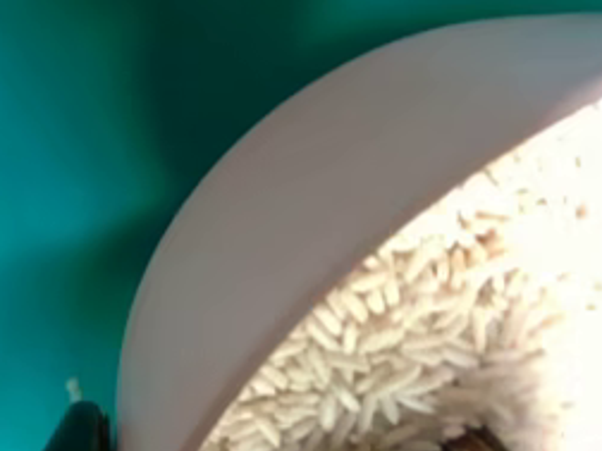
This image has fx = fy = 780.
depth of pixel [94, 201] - 14.1 centimeters
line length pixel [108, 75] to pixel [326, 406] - 6.5 centimeters
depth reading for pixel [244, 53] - 13.2 centimeters
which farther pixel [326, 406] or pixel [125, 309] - pixel [125, 309]
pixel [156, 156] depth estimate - 13.8 centimeters
